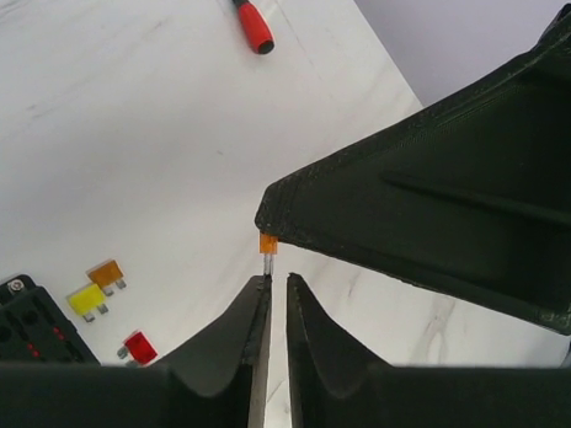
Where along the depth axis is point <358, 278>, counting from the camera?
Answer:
0.427 m
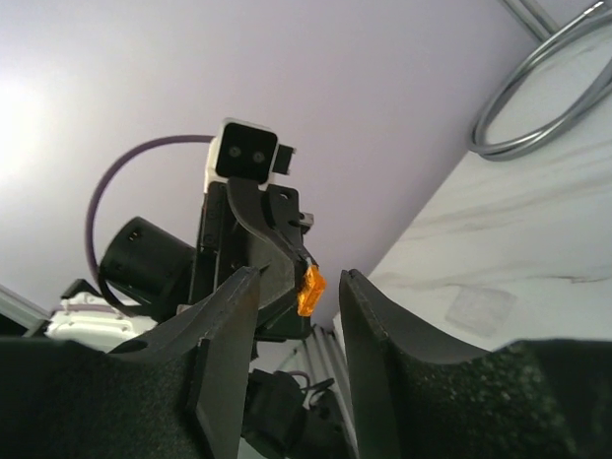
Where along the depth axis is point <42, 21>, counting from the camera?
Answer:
0.611 m
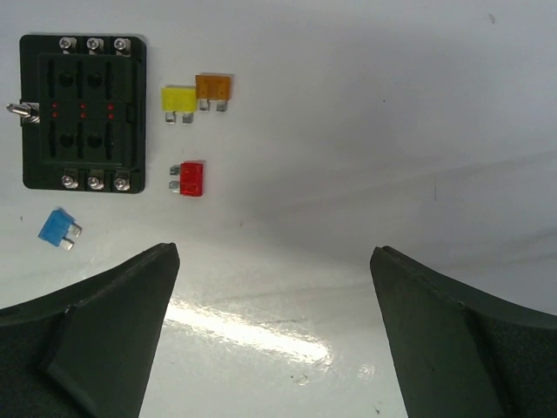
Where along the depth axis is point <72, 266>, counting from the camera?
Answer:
0.202 m
